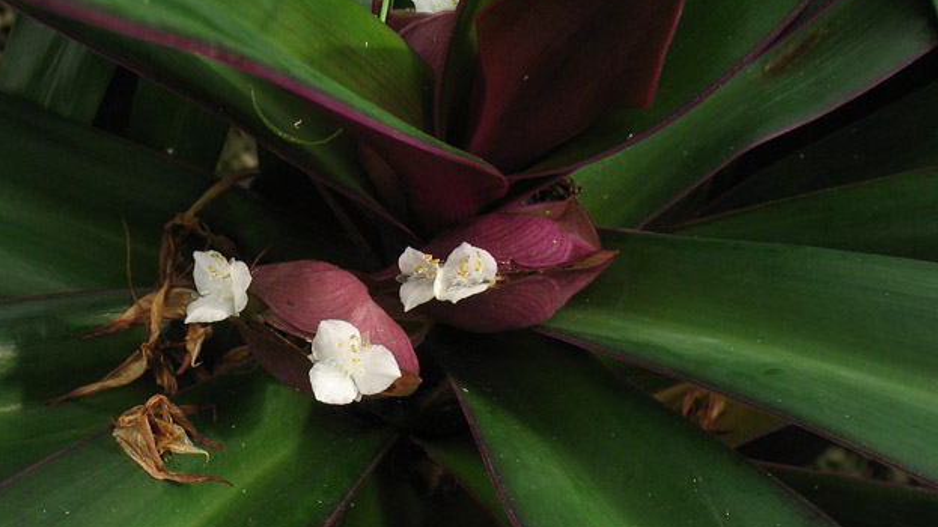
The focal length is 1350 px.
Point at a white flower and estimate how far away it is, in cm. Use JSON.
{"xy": [348, 365], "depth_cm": 22.6}
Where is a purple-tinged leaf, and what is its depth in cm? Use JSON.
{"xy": [578, 41], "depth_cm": 22.0}
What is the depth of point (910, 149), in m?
0.304
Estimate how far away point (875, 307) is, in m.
0.228
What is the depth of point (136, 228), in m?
0.285
